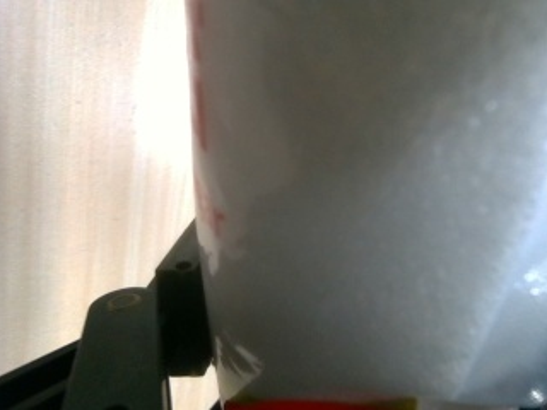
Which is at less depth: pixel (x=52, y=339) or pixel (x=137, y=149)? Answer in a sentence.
Pixel (x=52, y=339) is nearer.
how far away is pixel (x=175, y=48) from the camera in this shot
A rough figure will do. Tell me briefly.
Estimated at 0.22 meters.
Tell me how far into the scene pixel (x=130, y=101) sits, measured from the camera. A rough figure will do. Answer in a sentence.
The camera is 0.19 meters from pixel (x=130, y=101).
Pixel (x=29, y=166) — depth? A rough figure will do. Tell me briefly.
Approximately 0.15 meters.
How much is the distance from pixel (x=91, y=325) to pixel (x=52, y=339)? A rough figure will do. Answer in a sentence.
The distance is about 0.13 meters.
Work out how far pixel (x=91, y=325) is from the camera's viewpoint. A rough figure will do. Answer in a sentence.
The depth is 0.07 meters.
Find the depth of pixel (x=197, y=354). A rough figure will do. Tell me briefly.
Somewhere near 0.08 meters.
